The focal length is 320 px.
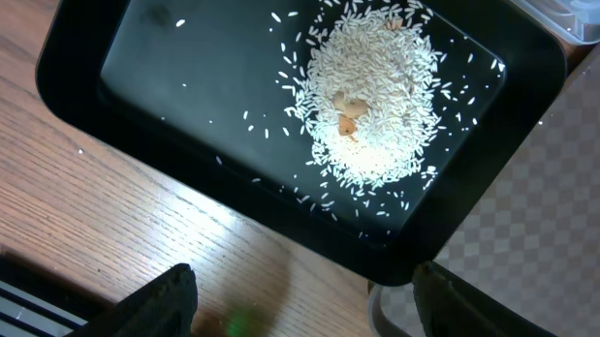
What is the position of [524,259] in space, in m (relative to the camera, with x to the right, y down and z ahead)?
(0.187, 0.075, 0.258)

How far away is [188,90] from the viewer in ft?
0.714

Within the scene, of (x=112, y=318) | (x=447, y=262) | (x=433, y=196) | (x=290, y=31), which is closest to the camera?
(x=112, y=318)

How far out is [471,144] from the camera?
22.8 centimetres

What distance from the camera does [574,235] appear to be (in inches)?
9.98

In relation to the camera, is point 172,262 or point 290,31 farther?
point 172,262

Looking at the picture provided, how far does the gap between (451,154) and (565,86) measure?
0.091 metres

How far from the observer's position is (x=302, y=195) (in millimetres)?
239

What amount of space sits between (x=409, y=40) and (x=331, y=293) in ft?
0.678

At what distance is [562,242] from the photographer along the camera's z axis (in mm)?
255

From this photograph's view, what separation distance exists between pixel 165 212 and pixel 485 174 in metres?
0.233

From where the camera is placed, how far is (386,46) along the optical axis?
210 millimetres

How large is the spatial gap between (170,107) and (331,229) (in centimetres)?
14.8

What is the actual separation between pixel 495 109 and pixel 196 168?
0.216 m

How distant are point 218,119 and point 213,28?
6.0 centimetres

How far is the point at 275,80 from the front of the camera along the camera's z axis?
0.711 ft

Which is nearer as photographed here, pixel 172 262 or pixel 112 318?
pixel 112 318

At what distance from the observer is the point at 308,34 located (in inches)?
8.24

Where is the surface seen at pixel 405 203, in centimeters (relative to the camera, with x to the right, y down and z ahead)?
(8.2, 2.7, 24.3)

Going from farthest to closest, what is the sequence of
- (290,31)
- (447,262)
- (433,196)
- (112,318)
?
(447,262)
(433,196)
(290,31)
(112,318)

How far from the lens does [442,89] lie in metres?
0.221

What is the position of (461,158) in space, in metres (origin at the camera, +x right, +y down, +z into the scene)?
(0.119, -0.008, 0.230)
